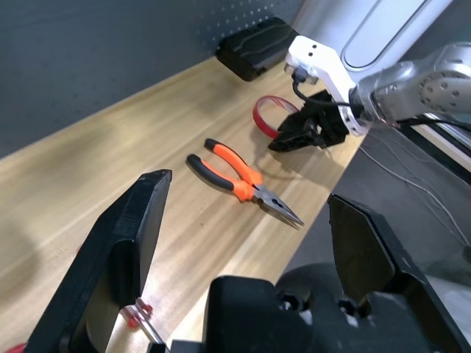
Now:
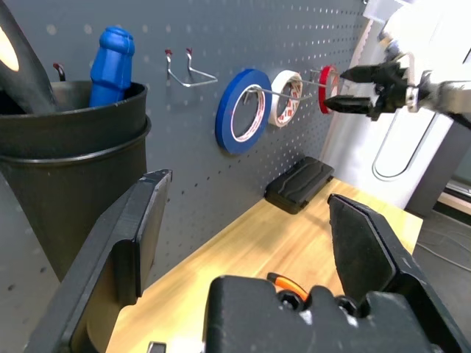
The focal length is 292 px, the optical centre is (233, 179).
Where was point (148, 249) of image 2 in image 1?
on the gripper
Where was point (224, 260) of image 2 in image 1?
[155, 118]
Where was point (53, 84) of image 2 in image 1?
out of view
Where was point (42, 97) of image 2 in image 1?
out of view
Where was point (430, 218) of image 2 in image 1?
hidden
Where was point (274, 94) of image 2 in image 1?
out of view
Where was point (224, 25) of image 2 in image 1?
out of view
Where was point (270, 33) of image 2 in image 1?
out of view
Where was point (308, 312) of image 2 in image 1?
on the gripper
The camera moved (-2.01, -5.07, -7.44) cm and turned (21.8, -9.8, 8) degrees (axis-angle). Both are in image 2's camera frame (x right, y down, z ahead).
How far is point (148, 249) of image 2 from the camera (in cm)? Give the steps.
In image 1: it moves with the camera, so can't triangulate
Depth by eye: about 9.3 cm
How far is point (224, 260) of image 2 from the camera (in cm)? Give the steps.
In image 1: (155, 118)
Lens distortion: small
Without the rotation = (155, 118) rotated by (-21.8, 9.8, -8) degrees = (207, 238)
Parallax in y = 238 - 260 = -22 px
Pixels from centre = 238 - 179 = 59 px
Depth = (focal length * move down - pixels from centre * move ahead) / parallax = (292 * (-5.07) - 59 * (-7.44)) / (-22) = (-1480.44 - (-438.96)) / (-22) = -1041.48 / (-22) = 47.3 cm
